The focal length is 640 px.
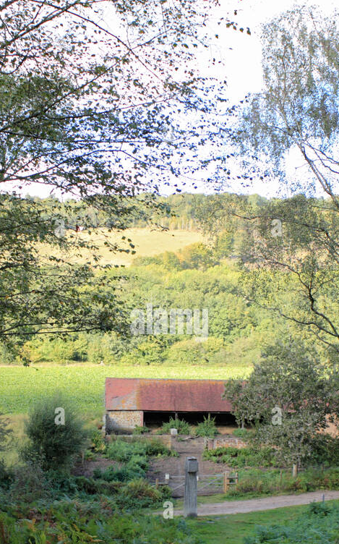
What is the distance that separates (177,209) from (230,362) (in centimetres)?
5162

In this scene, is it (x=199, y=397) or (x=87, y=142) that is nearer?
(x=87, y=142)

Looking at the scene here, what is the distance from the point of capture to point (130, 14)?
23.1 ft

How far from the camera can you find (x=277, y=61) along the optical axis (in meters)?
18.8

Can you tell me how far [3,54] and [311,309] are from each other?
12745 mm

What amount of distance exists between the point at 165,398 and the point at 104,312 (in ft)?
115

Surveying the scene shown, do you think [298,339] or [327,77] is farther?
[298,339]

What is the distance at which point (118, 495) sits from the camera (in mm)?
24725

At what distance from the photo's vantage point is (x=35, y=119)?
22.2ft

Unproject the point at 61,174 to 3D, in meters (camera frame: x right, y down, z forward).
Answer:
(-1.13, -0.99, 6.85)

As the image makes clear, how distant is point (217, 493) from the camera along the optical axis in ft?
92.5

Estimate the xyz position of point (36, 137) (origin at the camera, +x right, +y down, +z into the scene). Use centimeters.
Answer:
(-132, -131, 659)

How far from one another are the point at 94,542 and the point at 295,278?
11.1 meters

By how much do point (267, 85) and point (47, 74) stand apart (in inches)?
503

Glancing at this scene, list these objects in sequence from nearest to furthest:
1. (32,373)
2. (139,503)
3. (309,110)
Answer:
(309,110), (139,503), (32,373)

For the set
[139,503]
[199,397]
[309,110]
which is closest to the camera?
[309,110]

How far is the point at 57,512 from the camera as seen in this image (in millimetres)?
11629

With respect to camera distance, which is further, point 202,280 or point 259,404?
point 202,280

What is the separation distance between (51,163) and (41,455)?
74.6ft

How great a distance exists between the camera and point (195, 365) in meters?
62.9

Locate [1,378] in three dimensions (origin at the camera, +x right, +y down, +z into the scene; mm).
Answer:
(-15582, 9900, 58794)

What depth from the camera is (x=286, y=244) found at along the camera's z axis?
17624 millimetres

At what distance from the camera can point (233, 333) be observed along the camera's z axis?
2588 inches
